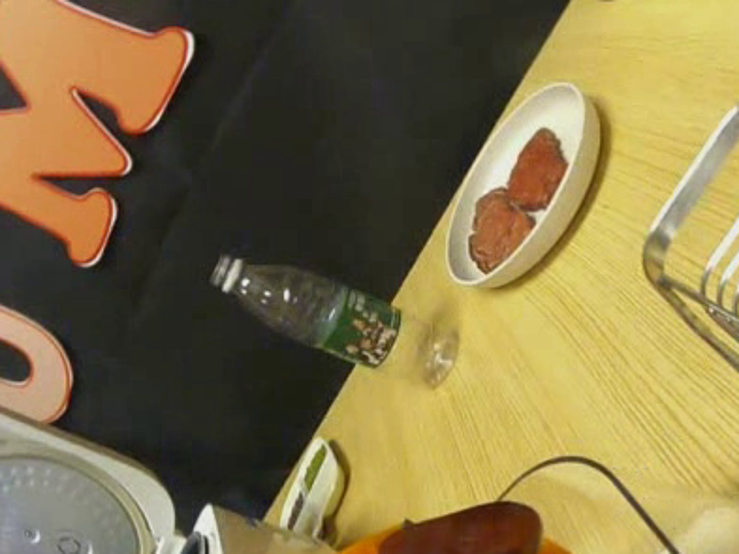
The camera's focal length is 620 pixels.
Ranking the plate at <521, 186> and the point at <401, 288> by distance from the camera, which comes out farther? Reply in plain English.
That's the point at <401, 288>.
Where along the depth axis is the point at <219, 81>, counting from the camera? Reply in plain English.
Around 69.8 centimeters.
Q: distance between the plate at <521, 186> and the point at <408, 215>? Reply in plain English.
They're about 28.8 centimeters apart.
